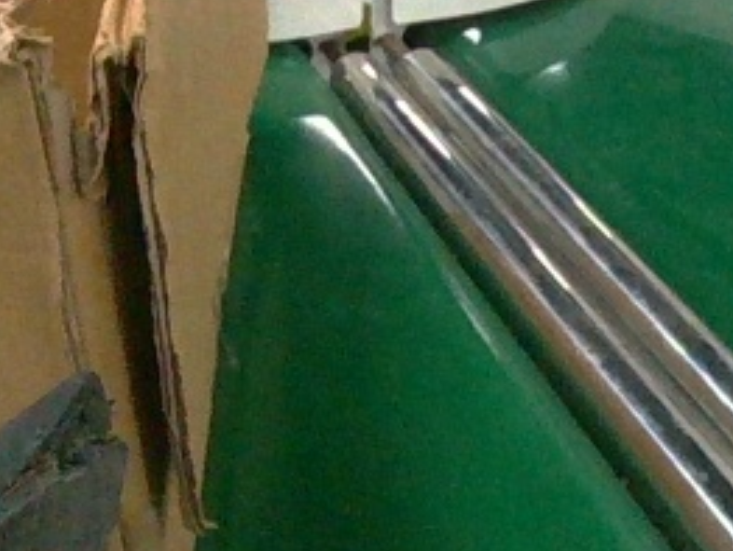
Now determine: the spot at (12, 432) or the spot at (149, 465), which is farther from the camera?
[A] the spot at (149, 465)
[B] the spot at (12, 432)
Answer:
[A] the spot at (149, 465)
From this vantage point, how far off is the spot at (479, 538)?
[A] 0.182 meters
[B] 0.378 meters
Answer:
[B] 0.378 meters
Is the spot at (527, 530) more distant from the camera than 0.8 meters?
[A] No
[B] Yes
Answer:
[A] No
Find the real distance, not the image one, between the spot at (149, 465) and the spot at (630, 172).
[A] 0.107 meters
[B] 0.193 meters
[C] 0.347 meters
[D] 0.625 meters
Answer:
[C] 0.347 meters
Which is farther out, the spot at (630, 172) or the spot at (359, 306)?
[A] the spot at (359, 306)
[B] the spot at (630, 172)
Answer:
[B] the spot at (630, 172)
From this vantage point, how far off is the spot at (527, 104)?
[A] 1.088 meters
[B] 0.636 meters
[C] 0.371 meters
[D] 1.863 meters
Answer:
[B] 0.636 meters
